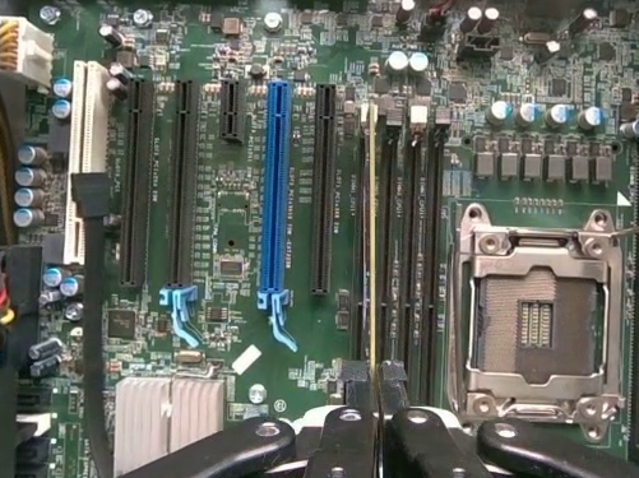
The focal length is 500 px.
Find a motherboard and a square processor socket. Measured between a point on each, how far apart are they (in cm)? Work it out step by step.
Motherboard: at (355, 180), depth: about 22.2 cm
Square processor socket: at (540, 318), depth: about 21.9 cm
Offset across the image: about 10.1 cm
Depth offset = 22.2 - 21.9 = 0.3 cm
Straight-line distance = sqrt(offset across the image^2 + depth offset^2) = sqrt(10.1^2 + 0.3^2) = 10.1 cm
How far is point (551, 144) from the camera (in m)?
0.22
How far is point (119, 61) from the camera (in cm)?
22.1
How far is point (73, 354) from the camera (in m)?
0.22
